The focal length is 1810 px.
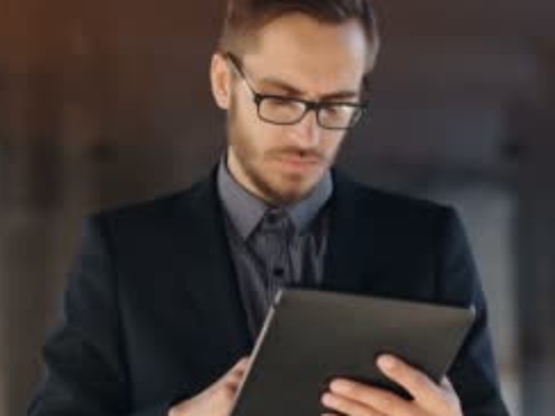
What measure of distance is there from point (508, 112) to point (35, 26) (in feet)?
20.7

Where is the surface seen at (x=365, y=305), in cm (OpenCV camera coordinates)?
(10, 11, 208)

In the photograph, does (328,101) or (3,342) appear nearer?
(328,101)

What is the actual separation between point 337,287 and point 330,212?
0.39 ft

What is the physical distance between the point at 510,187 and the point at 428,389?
21.8m

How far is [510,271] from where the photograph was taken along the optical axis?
90.2 ft

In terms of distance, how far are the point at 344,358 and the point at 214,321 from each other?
0.28 metres

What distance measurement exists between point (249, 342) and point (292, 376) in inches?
9.8

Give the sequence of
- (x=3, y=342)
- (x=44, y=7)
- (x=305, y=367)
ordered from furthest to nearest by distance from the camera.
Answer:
(x=3, y=342) > (x=44, y=7) > (x=305, y=367)

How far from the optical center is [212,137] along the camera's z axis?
19780mm

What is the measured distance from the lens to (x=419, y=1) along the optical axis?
13848 millimetres

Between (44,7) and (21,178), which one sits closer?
(44,7)

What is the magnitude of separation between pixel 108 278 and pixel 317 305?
45cm

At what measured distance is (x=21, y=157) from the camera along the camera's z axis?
1928 cm

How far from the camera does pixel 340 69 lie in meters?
2.33

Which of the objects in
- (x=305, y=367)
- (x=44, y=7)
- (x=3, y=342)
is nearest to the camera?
(x=305, y=367)

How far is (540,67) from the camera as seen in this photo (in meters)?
16.2

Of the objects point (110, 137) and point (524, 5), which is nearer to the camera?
point (524, 5)

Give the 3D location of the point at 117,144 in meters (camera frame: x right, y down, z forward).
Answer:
(-1.76, -0.70, 19.84)

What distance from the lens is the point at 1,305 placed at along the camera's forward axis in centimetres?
1911

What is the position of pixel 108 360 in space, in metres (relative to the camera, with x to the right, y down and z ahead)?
(-0.22, 0.20, 2.40)

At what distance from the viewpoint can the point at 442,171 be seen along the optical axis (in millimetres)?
22721

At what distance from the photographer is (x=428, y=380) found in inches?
84.8
